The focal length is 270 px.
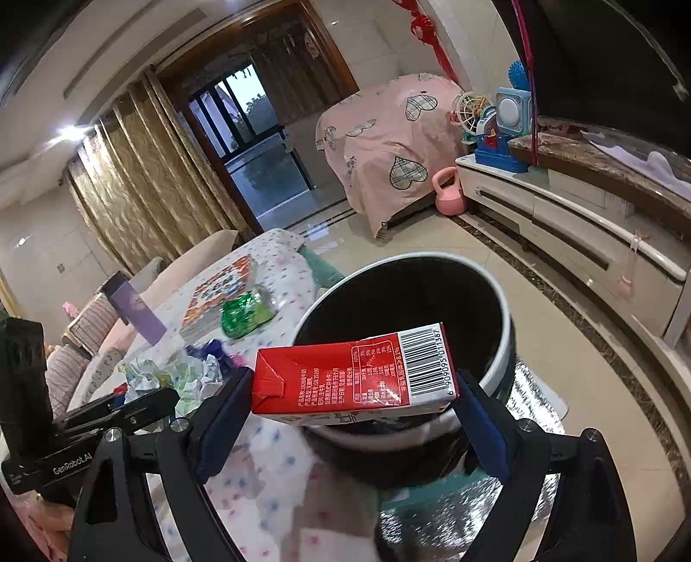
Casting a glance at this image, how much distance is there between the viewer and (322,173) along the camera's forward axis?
334.3 centimetres

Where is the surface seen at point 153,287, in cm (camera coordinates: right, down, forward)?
(-155.8, -7.3, 168.0)

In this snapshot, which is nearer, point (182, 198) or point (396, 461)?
point (396, 461)

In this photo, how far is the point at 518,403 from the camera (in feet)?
1.174

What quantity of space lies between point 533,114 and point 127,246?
3.244 metres

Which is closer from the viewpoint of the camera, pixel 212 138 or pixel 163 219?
pixel 163 219

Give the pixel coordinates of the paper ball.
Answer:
(173, 376)

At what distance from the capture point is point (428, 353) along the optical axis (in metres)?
0.100

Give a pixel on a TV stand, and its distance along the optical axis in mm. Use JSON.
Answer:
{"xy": [575, 225], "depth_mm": 539}

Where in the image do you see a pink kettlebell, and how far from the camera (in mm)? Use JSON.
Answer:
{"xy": [449, 190], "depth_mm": 1279}

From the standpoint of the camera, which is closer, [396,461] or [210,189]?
[396,461]

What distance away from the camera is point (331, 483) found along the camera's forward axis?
161 mm

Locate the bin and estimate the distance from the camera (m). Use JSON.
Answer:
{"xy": [503, 311], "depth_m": 0.170}

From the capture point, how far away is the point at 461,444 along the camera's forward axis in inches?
5.47

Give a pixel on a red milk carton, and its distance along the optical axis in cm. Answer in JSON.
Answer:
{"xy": [352, 376], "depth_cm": 9.9}

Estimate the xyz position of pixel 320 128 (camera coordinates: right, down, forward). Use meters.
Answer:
(-0.245, -1.341, 1.801)

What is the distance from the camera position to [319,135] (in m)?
1.855

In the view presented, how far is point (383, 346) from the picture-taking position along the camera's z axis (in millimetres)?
105

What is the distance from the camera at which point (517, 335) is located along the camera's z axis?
2.221 ft

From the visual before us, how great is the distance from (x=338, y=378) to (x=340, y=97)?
3700 mm

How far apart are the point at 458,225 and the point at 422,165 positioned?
14.39 inches

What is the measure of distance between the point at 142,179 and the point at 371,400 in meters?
2.763
